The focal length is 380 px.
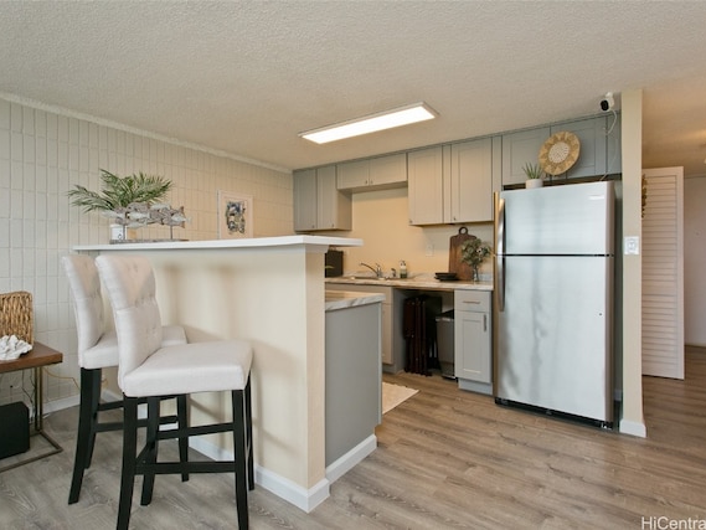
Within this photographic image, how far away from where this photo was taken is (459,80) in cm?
242

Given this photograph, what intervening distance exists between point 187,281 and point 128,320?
80cm

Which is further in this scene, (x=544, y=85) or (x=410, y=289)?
(x=410, y=289)

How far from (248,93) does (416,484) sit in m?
2.59

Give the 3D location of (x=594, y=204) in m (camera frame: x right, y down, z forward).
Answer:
(1.60, -0.40, 2.57)

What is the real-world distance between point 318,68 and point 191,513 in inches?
94.4

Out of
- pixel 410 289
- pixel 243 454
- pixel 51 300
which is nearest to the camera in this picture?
pixel 243 454

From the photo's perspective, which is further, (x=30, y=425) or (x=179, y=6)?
(x=30, y=425)

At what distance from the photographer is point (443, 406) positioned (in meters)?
2.93

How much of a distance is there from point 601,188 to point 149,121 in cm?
342

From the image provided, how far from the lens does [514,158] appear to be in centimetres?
345

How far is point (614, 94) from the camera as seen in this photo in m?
2.63

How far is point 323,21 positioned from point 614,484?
8.80 feet

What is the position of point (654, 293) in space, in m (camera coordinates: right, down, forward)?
(2.92, 0.28, 3.76)

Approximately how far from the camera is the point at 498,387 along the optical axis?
9.74ft

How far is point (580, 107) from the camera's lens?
9.48 ft

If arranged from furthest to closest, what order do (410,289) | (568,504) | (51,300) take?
1. (410,289)
2. (51,300)
3. (568,504)

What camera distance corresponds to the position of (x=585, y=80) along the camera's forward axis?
243 cm

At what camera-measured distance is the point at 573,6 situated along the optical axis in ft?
5.64

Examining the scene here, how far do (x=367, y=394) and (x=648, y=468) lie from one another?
5.07 ft

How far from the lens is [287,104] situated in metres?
2.81

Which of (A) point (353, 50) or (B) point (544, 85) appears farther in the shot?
(B) point (544, 85)

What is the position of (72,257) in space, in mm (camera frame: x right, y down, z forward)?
(-1294, -34, 1739)
